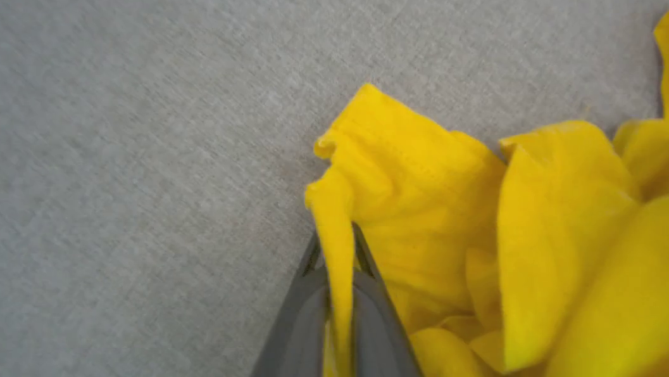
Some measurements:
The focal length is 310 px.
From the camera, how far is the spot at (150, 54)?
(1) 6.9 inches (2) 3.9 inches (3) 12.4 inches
(2)
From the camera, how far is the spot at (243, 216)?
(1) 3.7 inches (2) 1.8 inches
(1)
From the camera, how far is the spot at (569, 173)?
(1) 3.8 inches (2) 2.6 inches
(1)
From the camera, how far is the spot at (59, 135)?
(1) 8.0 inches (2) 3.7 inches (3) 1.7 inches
(2)
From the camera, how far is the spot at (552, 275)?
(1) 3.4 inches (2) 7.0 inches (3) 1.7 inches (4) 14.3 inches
(1)
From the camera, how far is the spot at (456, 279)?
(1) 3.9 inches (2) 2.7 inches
(1)
